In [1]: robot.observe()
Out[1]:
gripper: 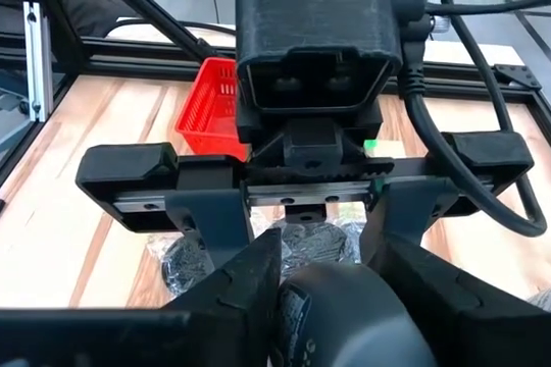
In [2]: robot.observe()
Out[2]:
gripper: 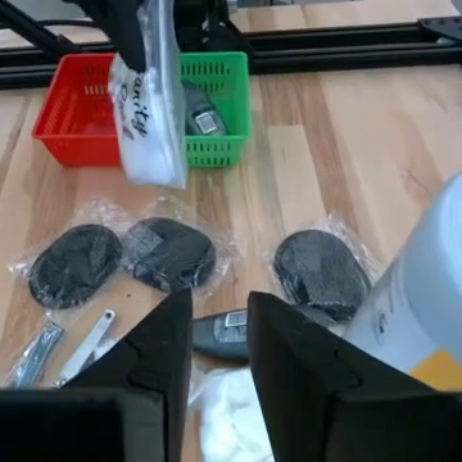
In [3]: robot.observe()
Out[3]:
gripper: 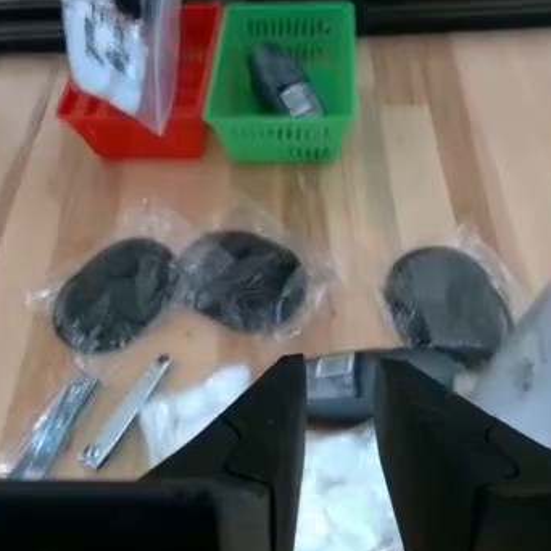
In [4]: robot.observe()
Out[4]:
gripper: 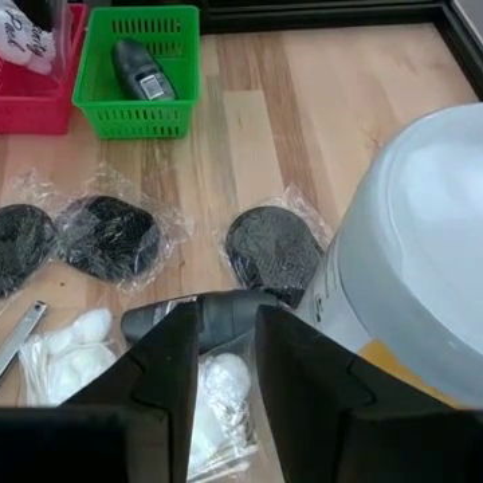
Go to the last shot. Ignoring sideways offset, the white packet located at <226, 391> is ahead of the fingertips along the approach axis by 12.7 cm.
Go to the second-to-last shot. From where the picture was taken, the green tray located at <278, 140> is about 40.7 cm away.
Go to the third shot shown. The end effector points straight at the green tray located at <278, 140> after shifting 2.2 cm left and 1.7 cm up.
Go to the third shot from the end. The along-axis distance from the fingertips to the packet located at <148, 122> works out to 14.1 cm.
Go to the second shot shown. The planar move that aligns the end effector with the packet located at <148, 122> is 2.9 cm left and 3.2 cm up.
